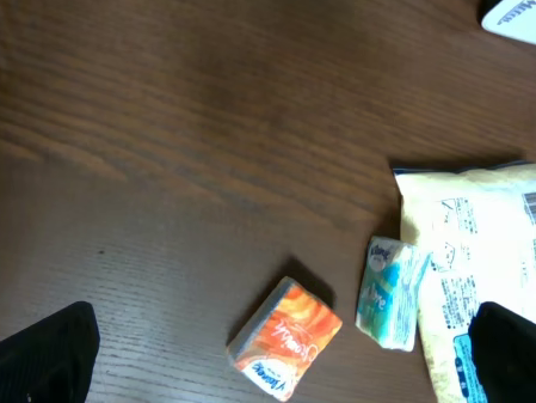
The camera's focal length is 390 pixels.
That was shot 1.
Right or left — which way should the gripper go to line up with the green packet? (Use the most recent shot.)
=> right
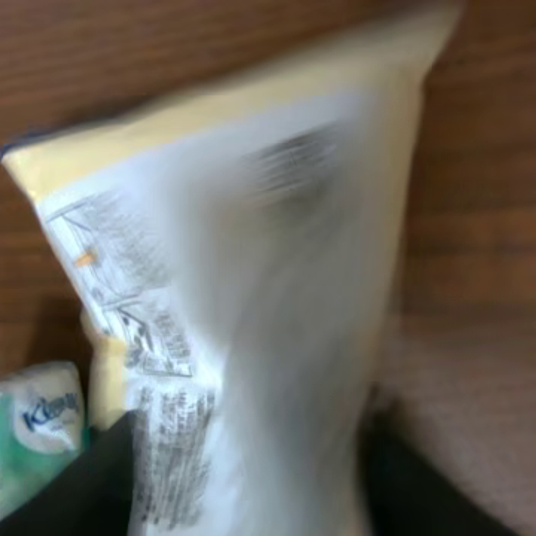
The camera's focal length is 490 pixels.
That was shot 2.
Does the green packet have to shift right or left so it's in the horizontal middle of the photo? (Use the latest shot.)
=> right
